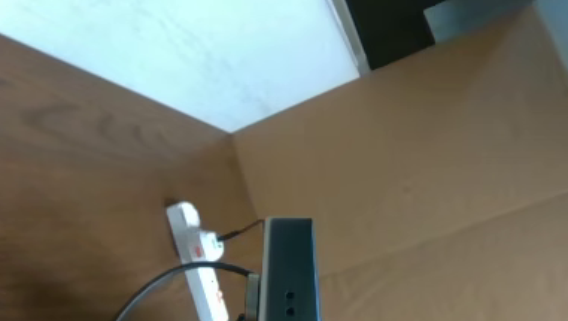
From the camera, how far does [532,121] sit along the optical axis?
1.001 m

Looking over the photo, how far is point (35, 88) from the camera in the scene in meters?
0.599

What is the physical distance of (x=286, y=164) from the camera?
117.4 cm

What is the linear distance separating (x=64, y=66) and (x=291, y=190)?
2.012ft

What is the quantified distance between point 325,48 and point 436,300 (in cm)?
57.4

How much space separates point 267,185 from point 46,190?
67.3 centimetres

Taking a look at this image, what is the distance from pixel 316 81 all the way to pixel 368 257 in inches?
16.14

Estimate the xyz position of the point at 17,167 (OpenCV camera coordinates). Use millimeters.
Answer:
(-283, 8, 519)

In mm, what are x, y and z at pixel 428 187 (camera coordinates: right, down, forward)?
(318, 59, 1056)

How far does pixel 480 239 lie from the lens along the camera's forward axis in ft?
3.299

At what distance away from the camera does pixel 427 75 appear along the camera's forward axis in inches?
42.89

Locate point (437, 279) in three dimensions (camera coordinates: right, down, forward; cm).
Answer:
(33.0, 25.6, 102.2)

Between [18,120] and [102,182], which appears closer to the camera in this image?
[18,120]

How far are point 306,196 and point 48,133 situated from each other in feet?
2.167

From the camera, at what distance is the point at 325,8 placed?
2.581ft

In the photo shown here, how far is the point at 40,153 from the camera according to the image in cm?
56.2

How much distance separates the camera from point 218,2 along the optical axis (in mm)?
665

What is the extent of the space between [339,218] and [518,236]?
14.99 inches

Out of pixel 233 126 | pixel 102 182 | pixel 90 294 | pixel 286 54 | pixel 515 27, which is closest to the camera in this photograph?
pixel 90 294

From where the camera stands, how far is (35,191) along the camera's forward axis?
531mm

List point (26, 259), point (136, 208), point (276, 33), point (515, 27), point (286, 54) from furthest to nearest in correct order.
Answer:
point (515, 27) → point (286, 54) → point (276, 33) → point (136, 208) → point (26, 259)

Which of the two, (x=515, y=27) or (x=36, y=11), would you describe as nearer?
(x=36, y=11)

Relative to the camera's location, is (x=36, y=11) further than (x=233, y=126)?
No
